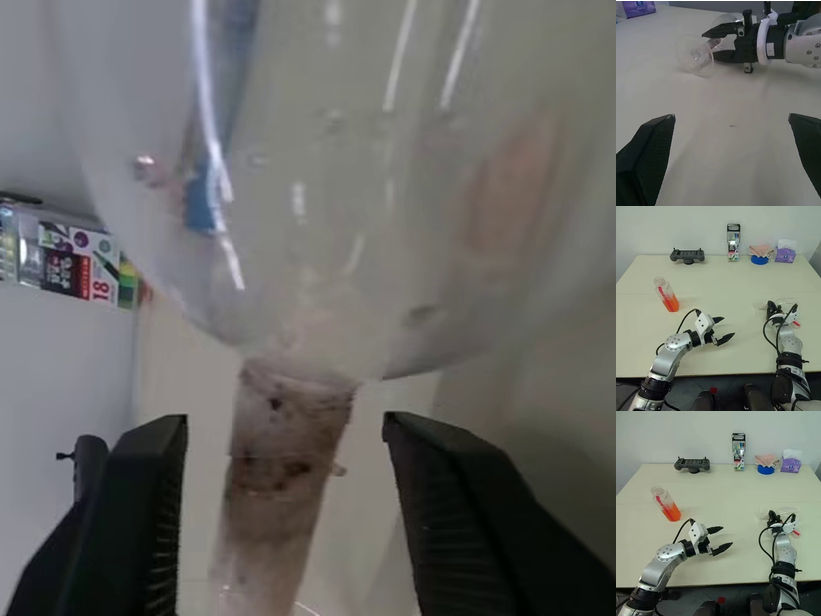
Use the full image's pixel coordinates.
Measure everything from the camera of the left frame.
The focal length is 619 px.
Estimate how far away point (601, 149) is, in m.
0.065
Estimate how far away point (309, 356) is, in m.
0.087
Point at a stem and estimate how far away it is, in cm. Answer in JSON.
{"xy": [279, 516], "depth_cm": 9.8}
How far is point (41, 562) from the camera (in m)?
0.062
